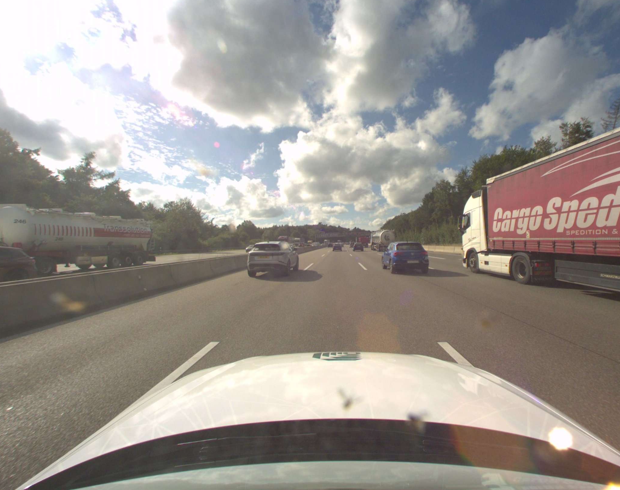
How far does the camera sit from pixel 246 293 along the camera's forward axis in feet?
30.4

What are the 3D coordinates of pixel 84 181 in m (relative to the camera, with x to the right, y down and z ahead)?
(-40.53, -11.47, 56.56)

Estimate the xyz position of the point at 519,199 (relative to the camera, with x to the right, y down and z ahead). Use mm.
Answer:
(7293, -1539, 9576)

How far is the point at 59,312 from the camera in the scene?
22.7 ft

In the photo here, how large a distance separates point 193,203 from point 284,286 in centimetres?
6052

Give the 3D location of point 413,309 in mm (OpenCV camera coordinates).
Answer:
(2365, 1428, 6480)

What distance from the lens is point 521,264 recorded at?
31.8ft

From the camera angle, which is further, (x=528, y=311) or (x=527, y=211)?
(x=527, y=211)

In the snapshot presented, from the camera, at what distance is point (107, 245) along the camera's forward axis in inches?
875

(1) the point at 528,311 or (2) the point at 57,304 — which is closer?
(1) the point at 528,311

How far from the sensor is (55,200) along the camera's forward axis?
47904mm

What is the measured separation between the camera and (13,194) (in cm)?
3640

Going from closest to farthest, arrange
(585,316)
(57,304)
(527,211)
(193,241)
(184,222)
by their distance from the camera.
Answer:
(585,316), (57,304), (527,211), (184,222), (193,241)

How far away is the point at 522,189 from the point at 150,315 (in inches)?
457

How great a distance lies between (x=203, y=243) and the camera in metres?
77.7

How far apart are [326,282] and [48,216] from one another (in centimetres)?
1723

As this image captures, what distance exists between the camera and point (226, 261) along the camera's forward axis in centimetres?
1715

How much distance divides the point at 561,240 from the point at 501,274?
11.5 ft

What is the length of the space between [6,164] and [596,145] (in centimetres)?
5225

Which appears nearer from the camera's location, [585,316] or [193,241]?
[585,316]

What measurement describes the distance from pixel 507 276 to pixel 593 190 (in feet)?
18.4

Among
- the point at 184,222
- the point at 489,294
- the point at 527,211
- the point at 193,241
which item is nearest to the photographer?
the point at 489,294

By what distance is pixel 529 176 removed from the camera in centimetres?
904
